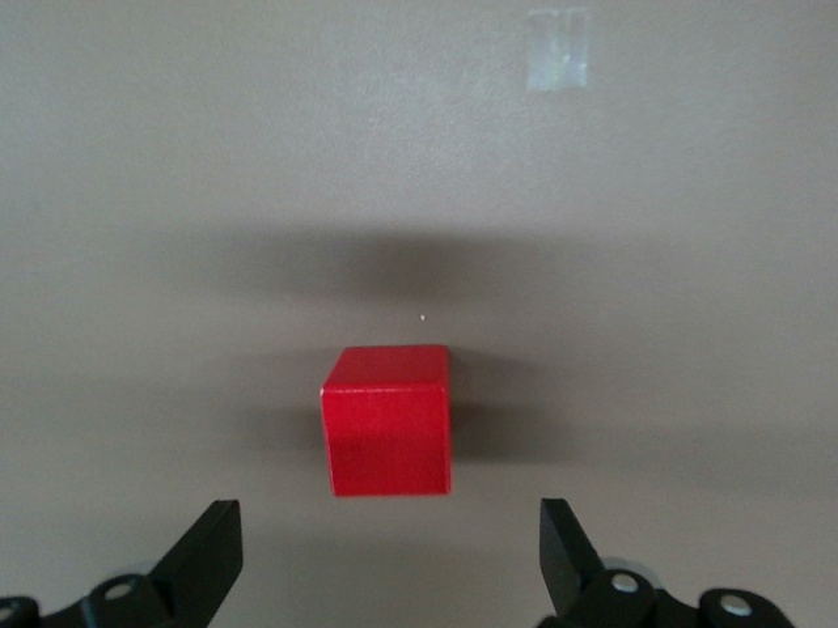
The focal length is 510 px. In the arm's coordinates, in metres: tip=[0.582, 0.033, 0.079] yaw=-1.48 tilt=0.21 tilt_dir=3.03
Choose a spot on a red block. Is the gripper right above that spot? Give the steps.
Red block: pixel (385, 393)
Going straight down, the gripper lands at: (400, 448)
Offset right in the image ≈ -0.005 m
Offset up in the image ≈ 0.024 m
Image right, in the arm's axes = (cos(yaw), sin(yaw)) = (cos(-1.48), sin(-1.48)) = (0.091, -0.996)
Image up, in the arm's axes = (-sin(yaw), cos(yaw)) = (0.996, 0.091)
Move = offset right × image right + offset up × image up = -0.005 × (0.091, -0.996) + 0.024 × (0.996, 0.091) = (0.023, 0.007) m
Target = tip + move = (0.582, 0.033) + (0.023, 0.007) = (0.605, 0.040) m
Distance to move = √(0.023² + 0.007²) = 0.024 m
Lined up (within 0.02 m)? 0.024 ≥ 0.02, so no
